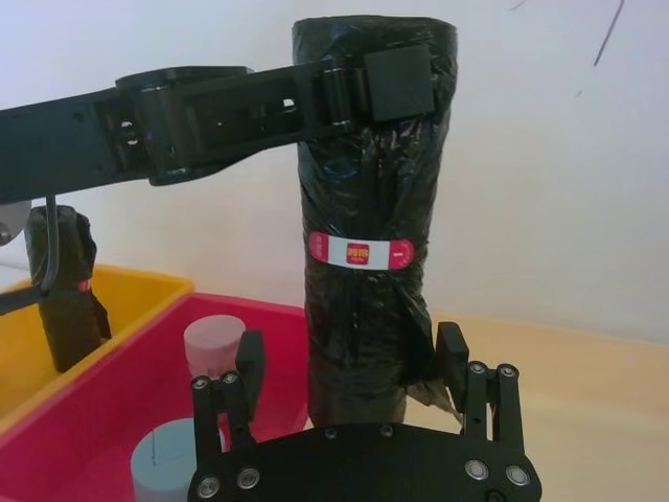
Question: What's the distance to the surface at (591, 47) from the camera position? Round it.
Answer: ~35 centimeters

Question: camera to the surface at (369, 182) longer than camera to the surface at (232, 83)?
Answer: yes

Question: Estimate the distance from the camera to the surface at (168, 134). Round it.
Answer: ~10 centimeters

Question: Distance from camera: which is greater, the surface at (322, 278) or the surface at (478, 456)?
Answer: the surface at (322, 278)

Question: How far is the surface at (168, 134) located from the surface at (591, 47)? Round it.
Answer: ~39 centimeters

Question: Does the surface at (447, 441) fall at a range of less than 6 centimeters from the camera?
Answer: no

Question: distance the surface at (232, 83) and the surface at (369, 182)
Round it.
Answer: ~5 centimeters

